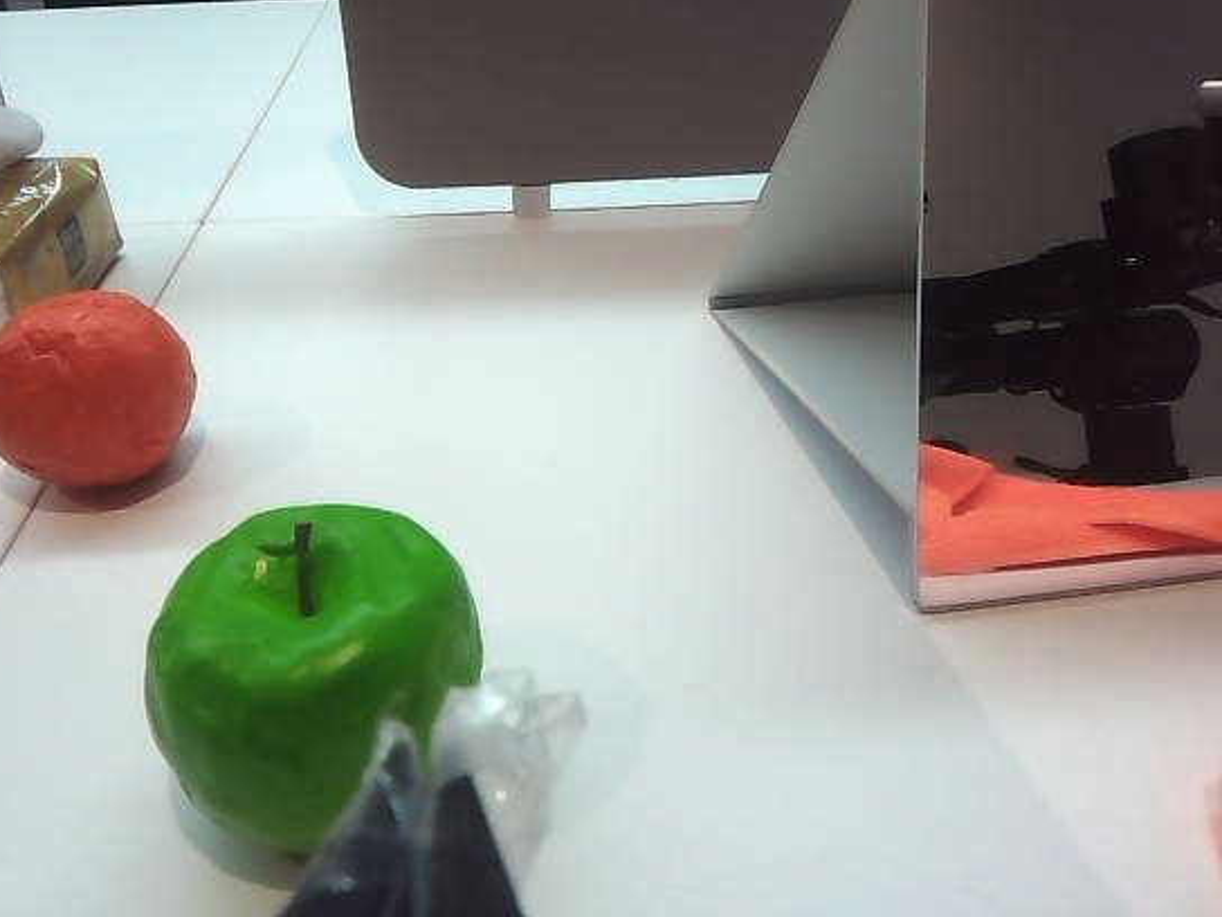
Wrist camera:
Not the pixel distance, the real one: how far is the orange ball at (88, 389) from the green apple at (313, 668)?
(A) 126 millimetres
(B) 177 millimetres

B

